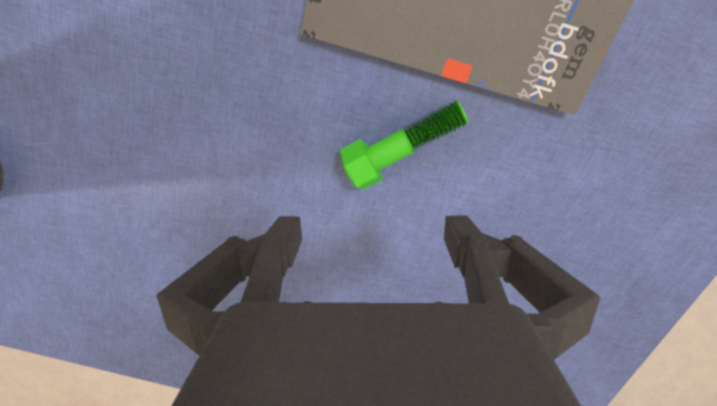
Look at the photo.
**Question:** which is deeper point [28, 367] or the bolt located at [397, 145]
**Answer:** point [28, 367]

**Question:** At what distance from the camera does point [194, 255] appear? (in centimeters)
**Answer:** about 31.8 centimeters

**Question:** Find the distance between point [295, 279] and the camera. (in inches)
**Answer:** about 12.7 inches

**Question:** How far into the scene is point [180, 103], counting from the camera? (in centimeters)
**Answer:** about 26.5 centimeters

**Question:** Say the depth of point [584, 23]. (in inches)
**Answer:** about 8.7 inches

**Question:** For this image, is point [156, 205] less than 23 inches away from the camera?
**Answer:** yes

